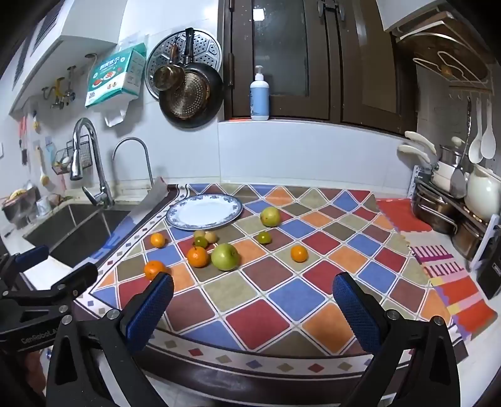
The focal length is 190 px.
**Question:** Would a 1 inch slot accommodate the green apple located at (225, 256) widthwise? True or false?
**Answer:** False

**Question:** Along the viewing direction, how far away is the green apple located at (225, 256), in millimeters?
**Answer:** Its depth is about 322 millimeters.

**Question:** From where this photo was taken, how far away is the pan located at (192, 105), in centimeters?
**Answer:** The camera is 49.9 centimeters from the pan located at (192, 105).

